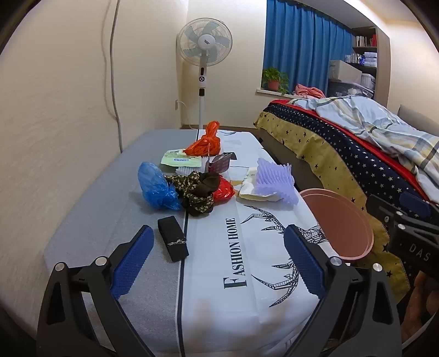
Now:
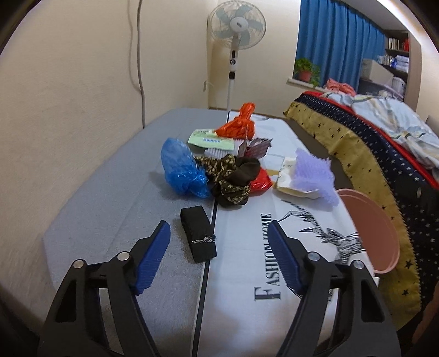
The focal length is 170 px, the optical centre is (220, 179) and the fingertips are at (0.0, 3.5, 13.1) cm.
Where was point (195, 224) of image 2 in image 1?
[169, 231]
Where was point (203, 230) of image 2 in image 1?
[176, 235]
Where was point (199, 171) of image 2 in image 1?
[170, 188]
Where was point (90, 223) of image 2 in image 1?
[84, 239]
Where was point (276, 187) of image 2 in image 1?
[239, 195]
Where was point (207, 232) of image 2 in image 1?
[179, 236]
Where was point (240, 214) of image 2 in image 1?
[208, 220]
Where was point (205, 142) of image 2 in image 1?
[176, 162]
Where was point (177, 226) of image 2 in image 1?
[156, 234]
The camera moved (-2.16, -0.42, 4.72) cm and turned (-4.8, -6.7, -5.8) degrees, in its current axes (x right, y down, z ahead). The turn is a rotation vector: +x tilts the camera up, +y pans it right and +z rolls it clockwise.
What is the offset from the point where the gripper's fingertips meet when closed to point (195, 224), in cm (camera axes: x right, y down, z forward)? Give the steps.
In image 1: (169, 231)
Lens distortion: too large to triangulate
Estimated depth ≈ 18.4 cm
Right of the camera = (x − centre x) × depth ÷ focal length = (195 − 220) × 18.4 ÷ 170 = -2.7 cm
Down from the camera = (y − centre y) × depth ÷ focal length = (224 − 179) × 18.4 ÷ 170 = 4.9 cm
From the fingertips = (right, down, depth) − fingertips = (-2.7, 4.9, 18.4) − (0.0, 3.5, 13.1) = (-2.7, 1.4, 5.3) cm
If I closed now, would that point be between the fingertips? no
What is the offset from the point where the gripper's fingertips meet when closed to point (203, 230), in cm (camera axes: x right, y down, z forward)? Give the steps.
In image 1: (176, 235)
Lens distortion: too large to triangulate
Estimated depth ≈ 17.9 cm
Right of the camera ≈ -1.9 cm
Down from the camera ≈ 5.6 cm
From the fingertips = (right, down, depth) − fingertips = (-1.9, 5.6, 17.9) − (0.0, 3.5, 13.1) = (-1.9, 2.1, 4.8) cm
If I closed now, would that point be between the fingertips? no
